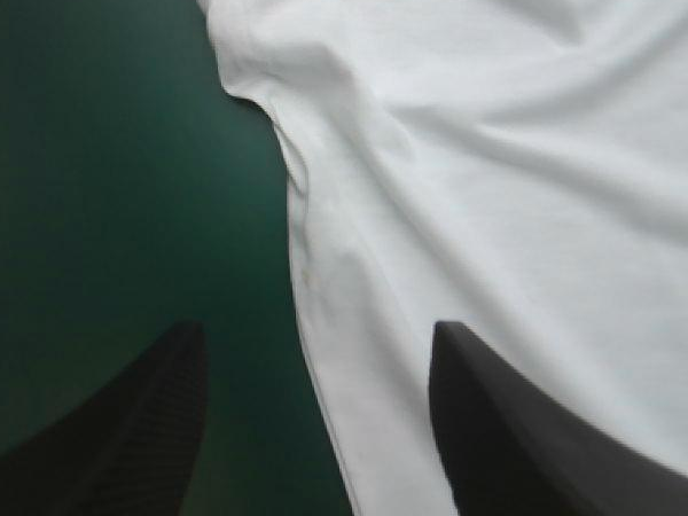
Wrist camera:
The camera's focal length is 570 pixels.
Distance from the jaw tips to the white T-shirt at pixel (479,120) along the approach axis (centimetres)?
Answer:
11.2 cm
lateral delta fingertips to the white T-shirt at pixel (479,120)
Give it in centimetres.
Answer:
right 6.1 cm
